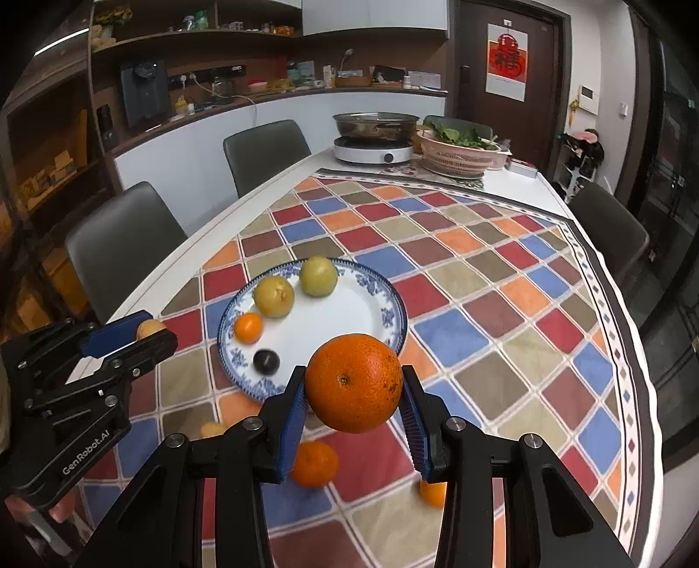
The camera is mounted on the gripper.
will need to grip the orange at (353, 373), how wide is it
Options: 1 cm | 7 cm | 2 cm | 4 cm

4 cm

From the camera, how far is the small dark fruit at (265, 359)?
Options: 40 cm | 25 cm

25 cm

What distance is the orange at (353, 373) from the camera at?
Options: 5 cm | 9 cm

9 cm

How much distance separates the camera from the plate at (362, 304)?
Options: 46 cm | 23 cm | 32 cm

32 cm

